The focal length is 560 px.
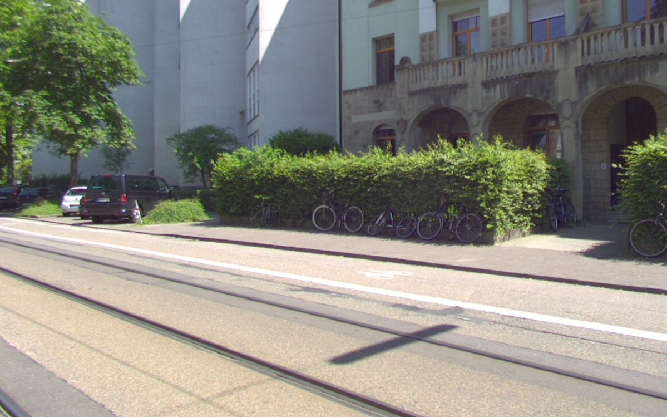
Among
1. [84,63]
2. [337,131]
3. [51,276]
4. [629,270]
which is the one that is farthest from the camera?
[84,63]

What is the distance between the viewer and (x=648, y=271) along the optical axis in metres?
8.14

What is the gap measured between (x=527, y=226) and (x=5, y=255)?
1150cm

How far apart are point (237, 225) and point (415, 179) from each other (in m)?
8.22

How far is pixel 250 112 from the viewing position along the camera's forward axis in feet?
109

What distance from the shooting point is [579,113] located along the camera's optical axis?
47.5 feet

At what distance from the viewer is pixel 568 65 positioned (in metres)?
14.5

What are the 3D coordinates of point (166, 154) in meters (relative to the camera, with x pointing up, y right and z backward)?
(3.77, -11.67, -40.53)

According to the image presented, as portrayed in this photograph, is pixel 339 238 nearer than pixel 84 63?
Yes

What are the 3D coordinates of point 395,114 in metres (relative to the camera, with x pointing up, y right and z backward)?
(3.22, 2.23, -19.38)

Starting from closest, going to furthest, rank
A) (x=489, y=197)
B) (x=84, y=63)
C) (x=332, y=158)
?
(x=489, y=197)
(x=332, y=158)
(x=84, y=63)

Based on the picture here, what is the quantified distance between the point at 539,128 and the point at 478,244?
7.16 metres

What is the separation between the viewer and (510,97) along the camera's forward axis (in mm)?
16024

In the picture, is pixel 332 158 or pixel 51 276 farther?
pixel 332 158

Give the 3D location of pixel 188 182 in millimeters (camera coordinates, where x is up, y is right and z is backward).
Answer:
(1519, -8183, -32944)

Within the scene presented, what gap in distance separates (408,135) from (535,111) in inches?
173

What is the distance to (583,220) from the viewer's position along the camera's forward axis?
1447 centimetres

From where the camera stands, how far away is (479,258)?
1017 centimetres

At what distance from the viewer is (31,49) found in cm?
3144

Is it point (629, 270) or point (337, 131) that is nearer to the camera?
point (629, 270)

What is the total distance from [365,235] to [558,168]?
5.38 metres

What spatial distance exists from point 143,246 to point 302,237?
12.9 ft

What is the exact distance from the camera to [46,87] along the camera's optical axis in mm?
32829
